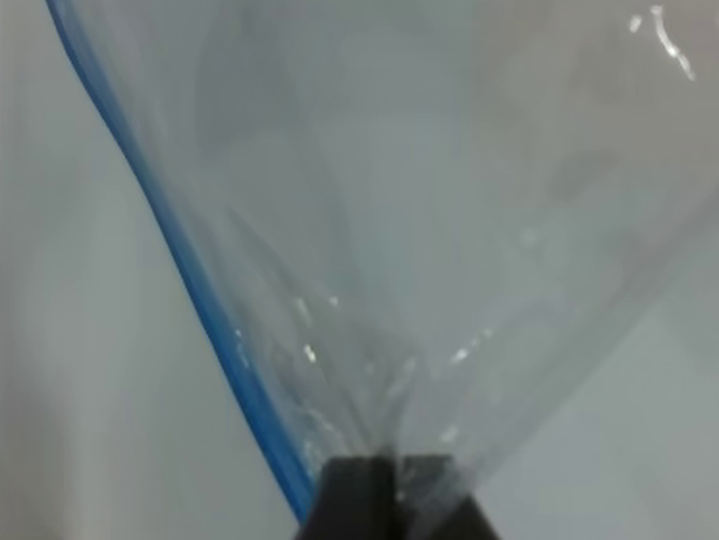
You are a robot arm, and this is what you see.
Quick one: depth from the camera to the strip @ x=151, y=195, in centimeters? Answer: 44.6 centimeters, roughly.
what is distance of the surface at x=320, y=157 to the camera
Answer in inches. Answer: 13.6 inches, roughly.
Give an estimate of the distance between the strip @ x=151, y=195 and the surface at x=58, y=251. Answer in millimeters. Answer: About 125 millimeters.
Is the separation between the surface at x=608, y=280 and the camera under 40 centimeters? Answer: yes
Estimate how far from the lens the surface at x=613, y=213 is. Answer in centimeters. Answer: Maybe 25.2 centimeters.
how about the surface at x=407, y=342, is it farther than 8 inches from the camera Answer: yes
